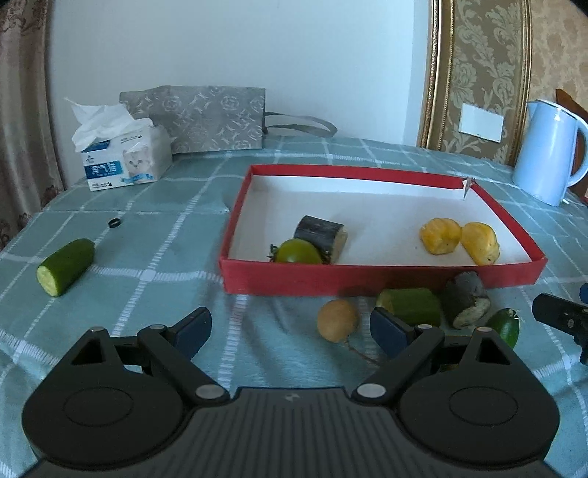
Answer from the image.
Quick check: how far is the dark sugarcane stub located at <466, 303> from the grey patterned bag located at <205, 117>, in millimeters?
490 mm

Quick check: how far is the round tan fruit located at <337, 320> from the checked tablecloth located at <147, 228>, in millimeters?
228 mm

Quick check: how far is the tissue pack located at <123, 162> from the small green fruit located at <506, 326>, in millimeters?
483 mm

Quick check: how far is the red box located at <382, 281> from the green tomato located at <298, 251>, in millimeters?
65 mm

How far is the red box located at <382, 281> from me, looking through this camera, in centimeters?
19.4 cm

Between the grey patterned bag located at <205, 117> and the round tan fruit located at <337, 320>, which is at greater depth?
The grey patterned bag

